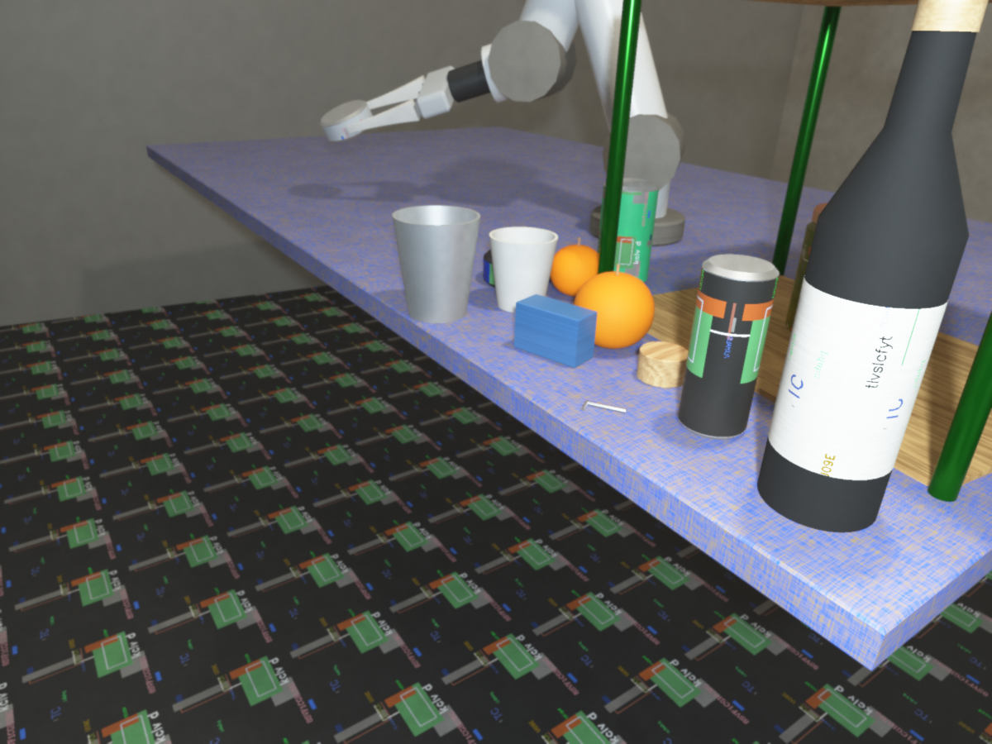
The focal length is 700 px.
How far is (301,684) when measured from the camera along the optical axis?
1.29m

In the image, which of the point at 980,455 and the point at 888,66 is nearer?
the point at 980,455

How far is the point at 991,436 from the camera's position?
0.54 meters

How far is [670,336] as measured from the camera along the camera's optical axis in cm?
70.6

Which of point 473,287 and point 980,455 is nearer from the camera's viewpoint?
point 980,455

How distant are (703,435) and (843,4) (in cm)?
52.5

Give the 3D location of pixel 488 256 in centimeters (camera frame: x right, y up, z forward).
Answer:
(-0.9, 14.0, 84.3)

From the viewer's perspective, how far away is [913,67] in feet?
1.15

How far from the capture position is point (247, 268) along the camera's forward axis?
3125 mm

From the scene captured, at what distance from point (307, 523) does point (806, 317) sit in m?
1.51

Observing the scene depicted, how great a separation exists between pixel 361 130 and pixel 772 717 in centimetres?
124.9

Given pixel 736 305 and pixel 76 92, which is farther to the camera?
pixel 76 92

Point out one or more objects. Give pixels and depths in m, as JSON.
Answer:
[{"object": "hex key", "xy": [603, 407], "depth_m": 0.576}, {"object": "cylinder", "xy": [662, 364], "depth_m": 0.605}]

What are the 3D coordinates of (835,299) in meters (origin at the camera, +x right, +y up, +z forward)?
(0.190, 0.040, 0.388)

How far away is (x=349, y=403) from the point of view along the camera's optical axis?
2280 millimetres

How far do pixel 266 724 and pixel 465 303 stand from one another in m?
0.91

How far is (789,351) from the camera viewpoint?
0.43 meters

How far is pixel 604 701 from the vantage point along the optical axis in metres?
1.28
